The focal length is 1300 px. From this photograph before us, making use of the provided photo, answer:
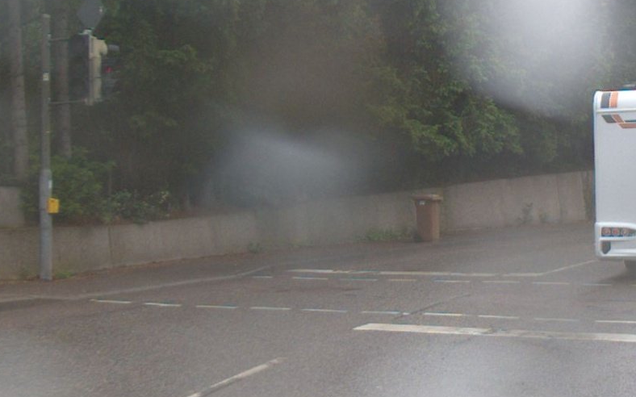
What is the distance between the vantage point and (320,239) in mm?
25929

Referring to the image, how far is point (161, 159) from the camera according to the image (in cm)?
2197

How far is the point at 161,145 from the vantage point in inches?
865

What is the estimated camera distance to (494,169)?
33232 mm

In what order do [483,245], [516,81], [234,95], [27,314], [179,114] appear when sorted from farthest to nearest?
[516,81]
[483,245]
[179,114]
[234,95]
[27,314]

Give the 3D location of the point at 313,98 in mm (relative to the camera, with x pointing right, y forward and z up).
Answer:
(-85, 27516, 2011)

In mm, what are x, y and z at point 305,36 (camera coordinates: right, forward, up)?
(-224, 23403, 2754)

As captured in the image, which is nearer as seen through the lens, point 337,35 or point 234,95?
point 234,95

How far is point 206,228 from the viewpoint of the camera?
74.6 feet

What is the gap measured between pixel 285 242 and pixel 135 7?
5.13 meters

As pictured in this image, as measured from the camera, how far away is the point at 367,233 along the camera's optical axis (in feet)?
90.1

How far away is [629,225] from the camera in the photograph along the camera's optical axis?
1769 centimetres

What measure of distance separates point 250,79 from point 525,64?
1102cm

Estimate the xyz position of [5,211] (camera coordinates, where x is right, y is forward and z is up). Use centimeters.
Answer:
(-436, 1886, -17)

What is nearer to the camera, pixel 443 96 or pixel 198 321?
pixel 198 321

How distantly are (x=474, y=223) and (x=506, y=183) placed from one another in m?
2.12

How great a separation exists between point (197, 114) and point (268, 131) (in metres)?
2.17

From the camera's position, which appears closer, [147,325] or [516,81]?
[147,325]

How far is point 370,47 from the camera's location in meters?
25.4

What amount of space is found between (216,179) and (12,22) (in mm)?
5465

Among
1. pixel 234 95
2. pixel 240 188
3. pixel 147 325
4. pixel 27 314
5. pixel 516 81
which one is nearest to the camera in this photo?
pixel 147 325

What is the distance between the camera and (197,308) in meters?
14.9

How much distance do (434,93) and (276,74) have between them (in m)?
6.33
